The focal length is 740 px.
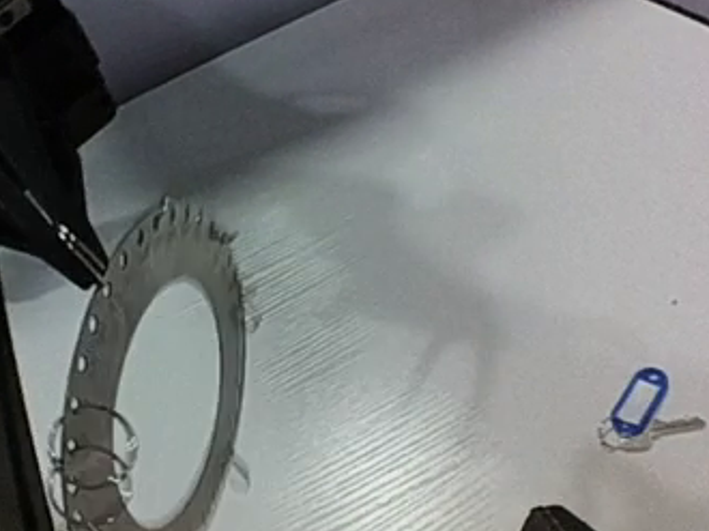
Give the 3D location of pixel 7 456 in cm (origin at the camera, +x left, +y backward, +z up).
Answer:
(23.9, -47.0, -14.2)

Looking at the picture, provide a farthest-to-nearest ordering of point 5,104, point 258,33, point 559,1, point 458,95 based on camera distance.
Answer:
point 258,33, point 559,1, point 458,95, point 5,104

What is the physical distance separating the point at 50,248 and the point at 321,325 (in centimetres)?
32.7

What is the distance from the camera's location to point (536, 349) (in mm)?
455

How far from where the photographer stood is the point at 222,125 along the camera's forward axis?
0.714 m

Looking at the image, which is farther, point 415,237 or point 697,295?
point 415,237

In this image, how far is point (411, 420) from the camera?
44.0 cm

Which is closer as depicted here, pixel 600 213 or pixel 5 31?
pixel 5 31

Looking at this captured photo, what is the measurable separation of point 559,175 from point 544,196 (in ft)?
0.093

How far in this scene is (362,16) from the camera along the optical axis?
822mm

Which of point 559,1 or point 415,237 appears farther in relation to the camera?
point 559,1

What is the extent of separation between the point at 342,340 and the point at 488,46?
0.377 meters

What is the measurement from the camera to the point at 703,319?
17.26 inches

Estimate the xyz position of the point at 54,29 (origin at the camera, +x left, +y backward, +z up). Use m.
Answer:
(0.103, -0.230, 0.081)

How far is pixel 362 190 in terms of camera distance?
1.971 feet

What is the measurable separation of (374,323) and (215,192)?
0.221 meters

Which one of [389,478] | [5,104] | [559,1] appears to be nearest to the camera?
[5,104]

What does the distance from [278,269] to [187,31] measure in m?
0.432

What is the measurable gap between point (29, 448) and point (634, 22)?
671 millimetres

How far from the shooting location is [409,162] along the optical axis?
613mm

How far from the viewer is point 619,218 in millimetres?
514

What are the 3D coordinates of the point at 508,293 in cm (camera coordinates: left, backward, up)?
(-10.4, -49.1, -2.0)

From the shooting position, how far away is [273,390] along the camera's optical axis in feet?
1.557
